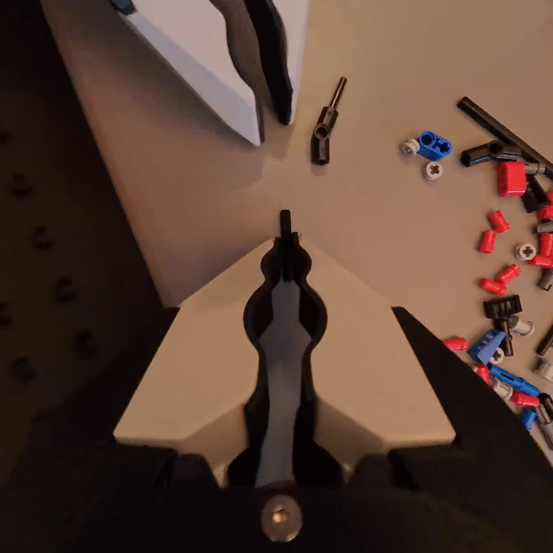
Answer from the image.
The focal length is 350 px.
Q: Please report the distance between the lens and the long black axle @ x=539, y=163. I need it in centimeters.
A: 15.3 centimeters
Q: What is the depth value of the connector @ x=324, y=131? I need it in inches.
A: 6.0 inches
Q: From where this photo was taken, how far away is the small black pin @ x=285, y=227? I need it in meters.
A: 0.151 meters
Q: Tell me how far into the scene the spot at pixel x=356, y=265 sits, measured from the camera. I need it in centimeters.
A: 15.6 centimeters
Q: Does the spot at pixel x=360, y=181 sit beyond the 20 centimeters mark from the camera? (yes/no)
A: no
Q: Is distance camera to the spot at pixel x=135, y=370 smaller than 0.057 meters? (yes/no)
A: no
